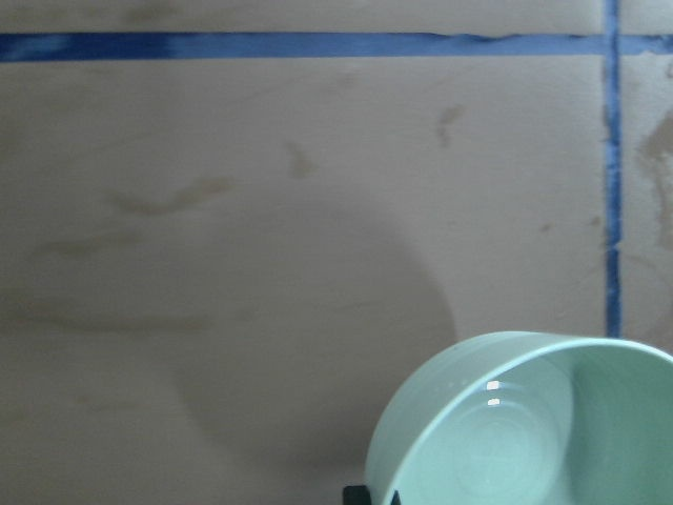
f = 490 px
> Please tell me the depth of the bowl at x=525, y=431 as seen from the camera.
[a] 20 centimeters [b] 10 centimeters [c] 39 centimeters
[a]
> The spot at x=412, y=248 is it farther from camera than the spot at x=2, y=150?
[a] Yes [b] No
[a]
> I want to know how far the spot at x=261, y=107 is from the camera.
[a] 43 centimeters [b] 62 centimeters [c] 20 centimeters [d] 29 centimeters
[c]
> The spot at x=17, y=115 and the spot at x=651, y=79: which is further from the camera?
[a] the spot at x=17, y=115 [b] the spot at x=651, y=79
[b]
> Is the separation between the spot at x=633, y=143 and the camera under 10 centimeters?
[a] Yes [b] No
[b]
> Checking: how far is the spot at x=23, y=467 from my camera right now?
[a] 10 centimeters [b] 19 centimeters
[b]
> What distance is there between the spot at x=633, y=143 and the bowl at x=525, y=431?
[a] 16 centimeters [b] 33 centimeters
[a]
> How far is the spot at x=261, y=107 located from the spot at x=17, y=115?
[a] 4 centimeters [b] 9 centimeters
[b]
